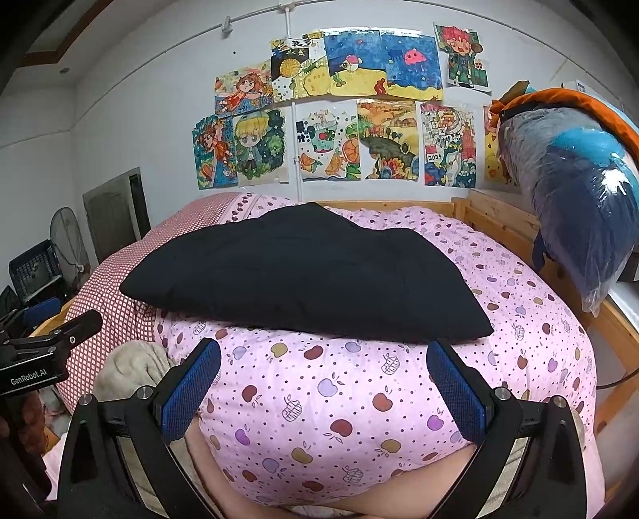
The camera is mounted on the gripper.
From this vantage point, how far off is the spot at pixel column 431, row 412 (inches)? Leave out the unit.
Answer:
7.8
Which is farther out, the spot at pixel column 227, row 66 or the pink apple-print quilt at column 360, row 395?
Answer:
spot at pixel column 227, row 66
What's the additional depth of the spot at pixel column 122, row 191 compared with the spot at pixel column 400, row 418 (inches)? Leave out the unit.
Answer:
36.3
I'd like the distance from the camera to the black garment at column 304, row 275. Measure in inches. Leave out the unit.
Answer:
10.6
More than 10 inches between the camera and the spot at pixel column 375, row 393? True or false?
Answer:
false
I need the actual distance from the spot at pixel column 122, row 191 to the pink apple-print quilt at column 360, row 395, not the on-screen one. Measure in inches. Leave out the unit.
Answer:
66.4
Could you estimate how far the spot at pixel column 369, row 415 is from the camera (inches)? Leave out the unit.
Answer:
7.9
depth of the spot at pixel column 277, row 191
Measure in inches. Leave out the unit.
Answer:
42.4
